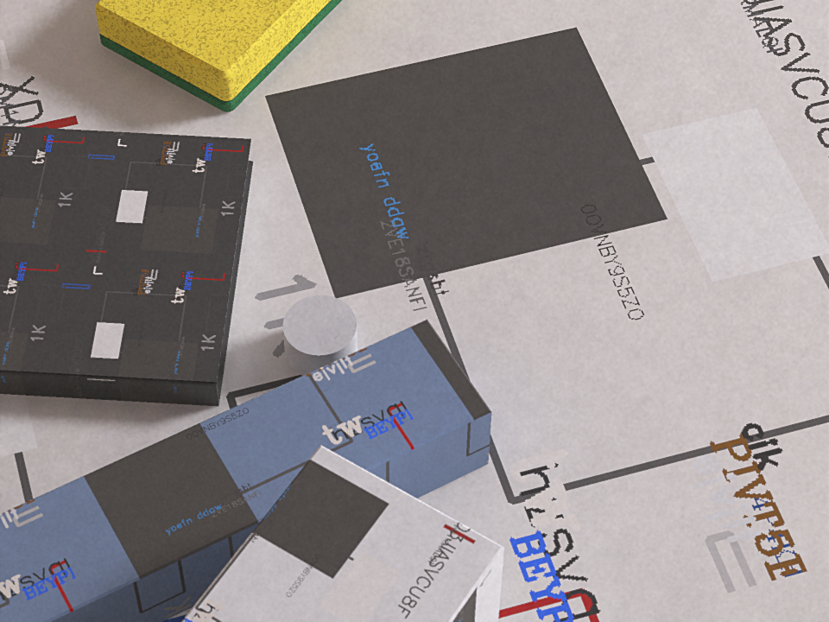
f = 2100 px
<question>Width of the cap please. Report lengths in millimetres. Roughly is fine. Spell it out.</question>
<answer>twenty-nine millimetres</answer>
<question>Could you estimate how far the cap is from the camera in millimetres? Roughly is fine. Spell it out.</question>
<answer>seven hundred ninety-nine millimetres</answer>
